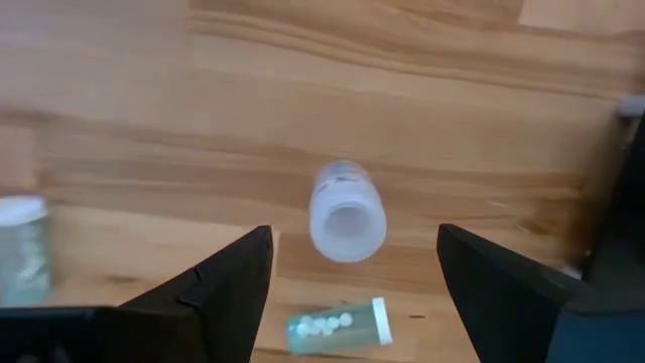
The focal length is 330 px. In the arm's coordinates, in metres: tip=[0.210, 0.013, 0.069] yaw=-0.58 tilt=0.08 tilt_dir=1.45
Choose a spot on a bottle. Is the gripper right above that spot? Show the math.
Bottle: at (348, 223)
Going straight down, the gripper lands at: (357, 213)
Gap right in the image ≈ -0.004 m
Gap up in the image ≈ -0.004 m
Image right, in the arm's axes = (cos(yaw), sin(yaw)) = (cos(-0.58), sin(-0.58)) = (0.836, -0.548)
Image up, in the arm's axes = (-sin(yaw), cos(yaw)) = (0.548, 0.836)
Move = gap right × image right + gap up × image up = -0.004 × (0.836, -0.548) + (-0.004) × (0.548, 0.836) = (-0.006, -0.001) m
Target = tip + move = (0.210, 0.013) + (-0.006, -0.001) = (0.204, 0.012) m
Length of the move = √((-0.006)² + (-0.001)²) = 0.006 m
Lined up (within 0.02 m)? 0.006 < 0.02, so yes
